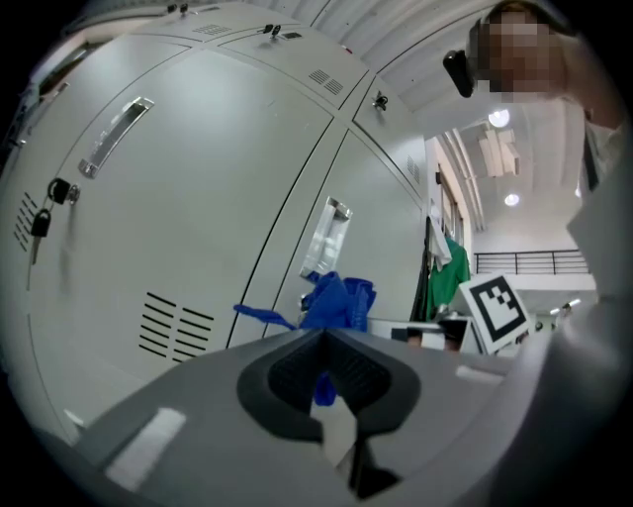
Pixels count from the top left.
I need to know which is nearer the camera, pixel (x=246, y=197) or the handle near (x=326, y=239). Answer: pixel (x=246, y=197)
